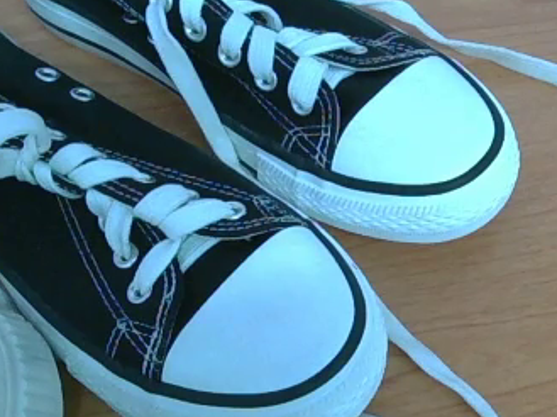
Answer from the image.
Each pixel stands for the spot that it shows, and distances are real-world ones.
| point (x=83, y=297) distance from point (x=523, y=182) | 17.6 cm |
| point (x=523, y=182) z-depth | 26.8 cm |
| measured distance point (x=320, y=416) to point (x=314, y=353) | 1.9 cm |
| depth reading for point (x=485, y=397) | 22.3 cm |
